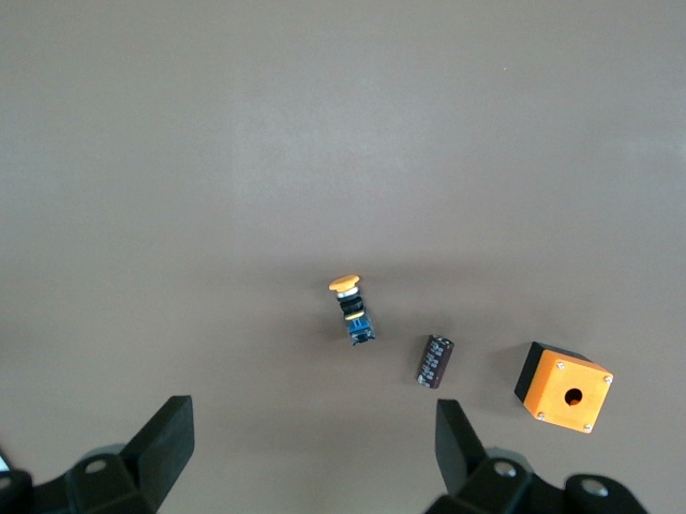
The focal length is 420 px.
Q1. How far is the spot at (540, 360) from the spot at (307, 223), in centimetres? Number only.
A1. 33

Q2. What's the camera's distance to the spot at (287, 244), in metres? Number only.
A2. 0.52

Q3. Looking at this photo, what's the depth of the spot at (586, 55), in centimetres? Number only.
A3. 48

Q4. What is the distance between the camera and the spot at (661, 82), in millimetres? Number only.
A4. 487

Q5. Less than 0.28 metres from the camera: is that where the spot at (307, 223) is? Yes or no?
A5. no

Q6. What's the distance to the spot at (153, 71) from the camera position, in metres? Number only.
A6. 0.49

